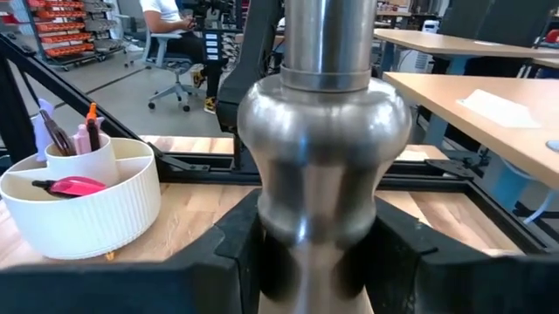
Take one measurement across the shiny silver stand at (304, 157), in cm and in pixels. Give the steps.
Actual size ≈ 3.3 cm
Edge pixels: (254, 157), (396, 157)
Size in pixels = 396 − 254 = 142 px
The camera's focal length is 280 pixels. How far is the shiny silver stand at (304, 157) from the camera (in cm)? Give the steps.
Depth = focal length × actual size ÷ size in pixels = 280 × 3.3 ÷ 142 = 6.5 cm
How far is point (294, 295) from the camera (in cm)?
7.8
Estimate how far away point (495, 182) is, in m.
0.857
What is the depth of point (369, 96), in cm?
6.4
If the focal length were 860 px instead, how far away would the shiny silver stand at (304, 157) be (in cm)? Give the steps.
Depth = focal length × actual size ÷ size in pixels = 860 × 3.3 ÷ 142 = 20.0 cm
